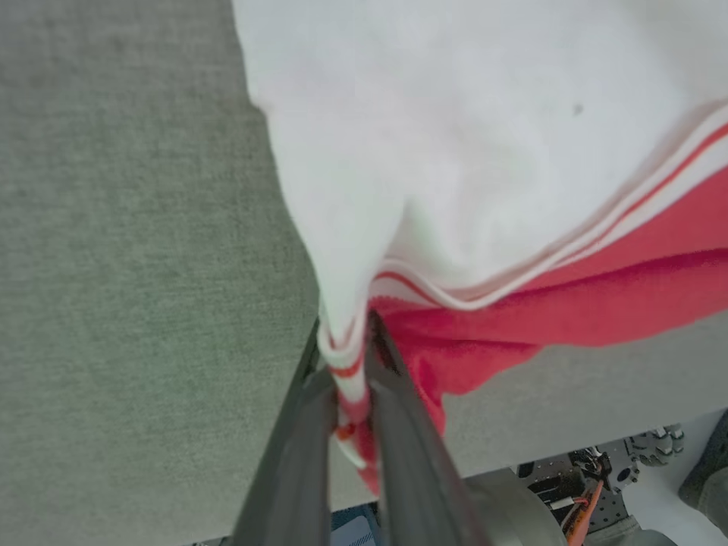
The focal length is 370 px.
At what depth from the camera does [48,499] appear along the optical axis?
131mm

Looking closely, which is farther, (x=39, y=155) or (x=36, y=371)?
(x=36, y=371)

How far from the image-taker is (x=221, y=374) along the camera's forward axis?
11.6cm

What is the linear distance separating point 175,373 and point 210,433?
3.0cm

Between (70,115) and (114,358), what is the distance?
0.225 feet

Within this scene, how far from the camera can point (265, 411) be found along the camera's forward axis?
0.417ft

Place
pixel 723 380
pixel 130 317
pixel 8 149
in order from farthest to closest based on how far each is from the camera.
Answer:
pixel 723 380
pixel 130 317
pixel 8 149

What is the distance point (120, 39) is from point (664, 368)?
21.5 centimetres

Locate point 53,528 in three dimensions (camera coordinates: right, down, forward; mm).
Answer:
(-122, 101, 138)

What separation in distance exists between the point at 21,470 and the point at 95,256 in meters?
0.097

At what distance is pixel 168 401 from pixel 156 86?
9.4 cm

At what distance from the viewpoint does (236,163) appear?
3.41 inches

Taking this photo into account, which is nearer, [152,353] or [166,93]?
[166,93]

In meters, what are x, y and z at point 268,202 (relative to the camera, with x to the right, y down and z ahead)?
(-0.024, -0.018, 0.092)

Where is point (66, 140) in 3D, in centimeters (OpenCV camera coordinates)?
(-6.7, -3.0, 7.8)

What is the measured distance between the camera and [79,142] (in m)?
0.079

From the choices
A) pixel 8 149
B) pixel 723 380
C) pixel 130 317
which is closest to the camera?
pixel 8 149

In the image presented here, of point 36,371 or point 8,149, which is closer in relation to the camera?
point 8,149

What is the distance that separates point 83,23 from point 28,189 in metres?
0.040

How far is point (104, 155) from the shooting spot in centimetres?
8.1

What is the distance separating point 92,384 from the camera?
0.112 m

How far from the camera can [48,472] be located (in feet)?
0.415

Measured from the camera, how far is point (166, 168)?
84mm
